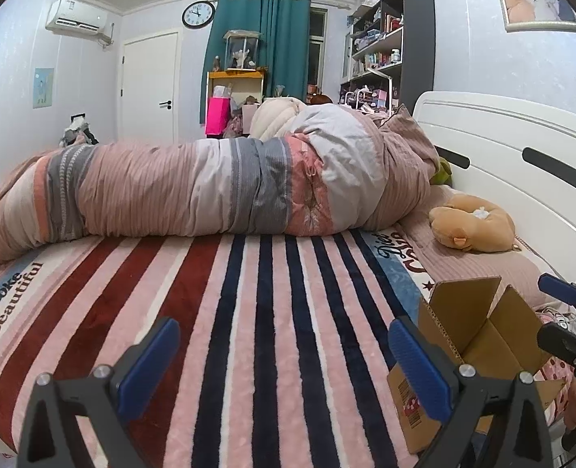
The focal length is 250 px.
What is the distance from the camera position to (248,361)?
326 millimetres

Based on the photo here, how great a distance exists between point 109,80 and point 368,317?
3.633 meters

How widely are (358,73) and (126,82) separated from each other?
9.292ft

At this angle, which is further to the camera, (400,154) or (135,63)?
(135,63)

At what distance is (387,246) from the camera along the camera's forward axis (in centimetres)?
68.4

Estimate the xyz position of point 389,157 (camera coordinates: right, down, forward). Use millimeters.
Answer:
(277, -211, 619)

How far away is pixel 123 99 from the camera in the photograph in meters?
2.392

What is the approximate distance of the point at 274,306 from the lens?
44.3 cm

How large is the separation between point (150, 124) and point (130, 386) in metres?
3.432

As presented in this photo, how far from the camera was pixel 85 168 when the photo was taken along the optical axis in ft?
1.524

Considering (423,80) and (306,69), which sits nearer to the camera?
(423,80)

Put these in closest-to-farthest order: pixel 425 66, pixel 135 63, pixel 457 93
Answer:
pixel 457 93 → pixel 425 66 → pixel 135 63

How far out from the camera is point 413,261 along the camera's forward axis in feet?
2.010

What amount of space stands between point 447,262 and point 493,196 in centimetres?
50.4

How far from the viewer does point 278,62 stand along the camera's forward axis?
2.356 metres

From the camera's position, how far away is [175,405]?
0.240m

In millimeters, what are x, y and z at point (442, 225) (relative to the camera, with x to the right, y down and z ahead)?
(392, -27, 543)
